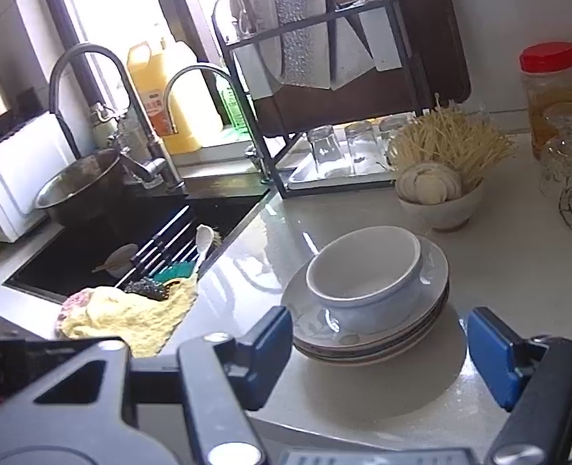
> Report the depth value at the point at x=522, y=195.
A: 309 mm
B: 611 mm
B
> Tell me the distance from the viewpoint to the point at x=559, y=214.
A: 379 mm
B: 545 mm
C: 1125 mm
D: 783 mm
B
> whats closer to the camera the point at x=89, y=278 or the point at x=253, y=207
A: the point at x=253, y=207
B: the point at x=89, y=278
A
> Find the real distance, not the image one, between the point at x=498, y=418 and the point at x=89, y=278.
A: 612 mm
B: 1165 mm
B
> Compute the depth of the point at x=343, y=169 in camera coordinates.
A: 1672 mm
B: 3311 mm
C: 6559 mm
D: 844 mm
D
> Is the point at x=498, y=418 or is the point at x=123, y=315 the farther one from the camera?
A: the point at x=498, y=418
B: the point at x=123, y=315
B
